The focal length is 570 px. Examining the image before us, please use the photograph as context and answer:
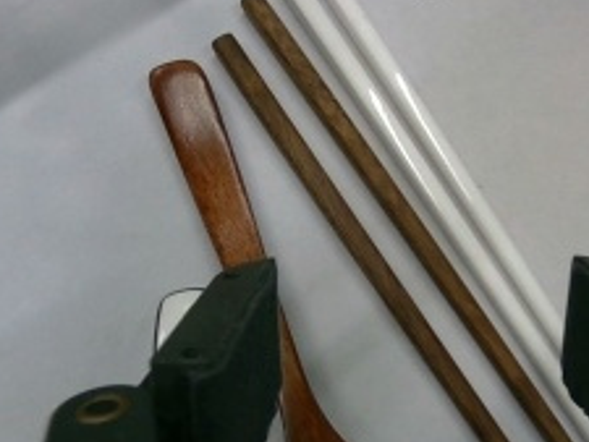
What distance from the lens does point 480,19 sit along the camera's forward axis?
184 mm

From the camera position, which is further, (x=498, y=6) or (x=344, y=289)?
(x=498, y=6)

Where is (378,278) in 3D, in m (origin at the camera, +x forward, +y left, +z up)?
(0.156, -0.024, -0.016)

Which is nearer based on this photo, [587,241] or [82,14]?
[587,241]

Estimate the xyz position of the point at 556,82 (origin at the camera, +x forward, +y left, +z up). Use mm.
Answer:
(178, -85, 45)

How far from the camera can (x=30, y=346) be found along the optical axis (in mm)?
153

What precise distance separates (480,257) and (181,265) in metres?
0.084

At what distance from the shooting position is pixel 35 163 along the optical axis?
0.168 metres

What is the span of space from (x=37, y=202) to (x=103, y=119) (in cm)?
2.9

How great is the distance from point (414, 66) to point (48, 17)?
11.0 centimetres

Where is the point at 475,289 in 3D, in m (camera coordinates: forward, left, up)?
(0.157, -0.052, -0.020)

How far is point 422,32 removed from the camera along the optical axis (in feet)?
0.598

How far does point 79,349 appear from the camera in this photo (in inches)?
6.01

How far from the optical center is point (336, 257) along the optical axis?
16.0cm

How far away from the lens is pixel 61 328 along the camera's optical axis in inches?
6.08

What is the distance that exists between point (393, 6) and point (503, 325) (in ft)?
0.352

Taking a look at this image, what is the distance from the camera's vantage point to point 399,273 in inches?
6.24

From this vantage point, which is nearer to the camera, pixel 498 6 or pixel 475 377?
pixel 475 377

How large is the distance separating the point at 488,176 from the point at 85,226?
0.379 feet

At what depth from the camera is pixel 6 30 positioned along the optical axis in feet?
0.594

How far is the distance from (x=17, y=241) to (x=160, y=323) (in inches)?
1.81
